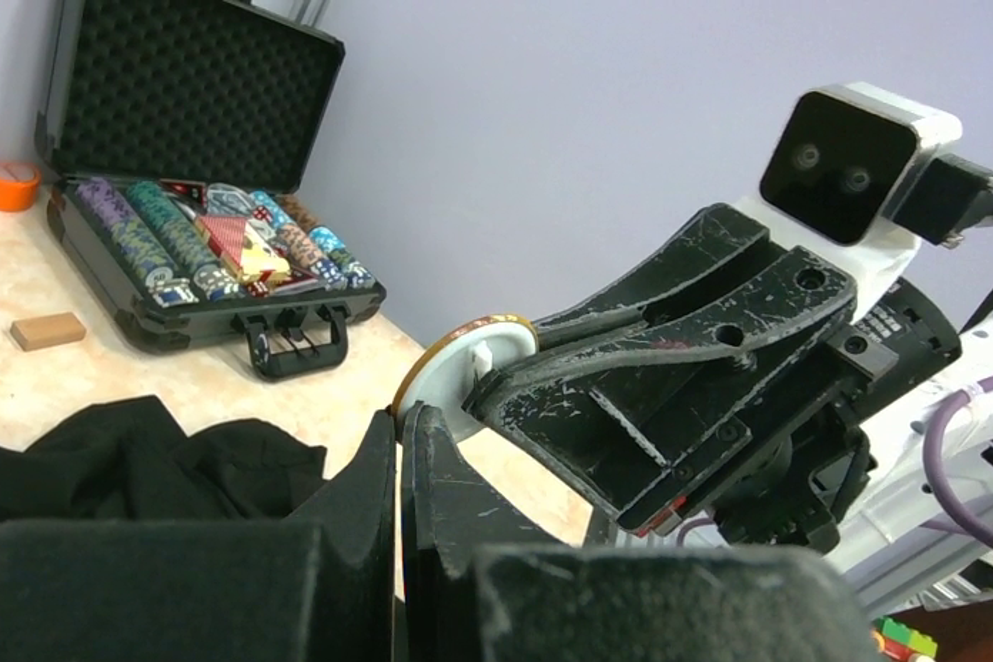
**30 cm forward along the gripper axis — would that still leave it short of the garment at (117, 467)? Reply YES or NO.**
NO

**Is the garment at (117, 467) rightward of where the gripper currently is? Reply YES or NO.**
NO

